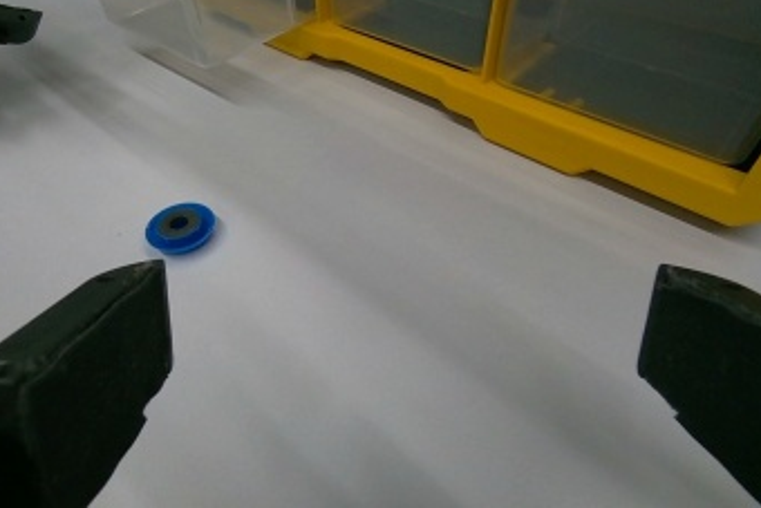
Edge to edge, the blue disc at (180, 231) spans 2.9 cm.
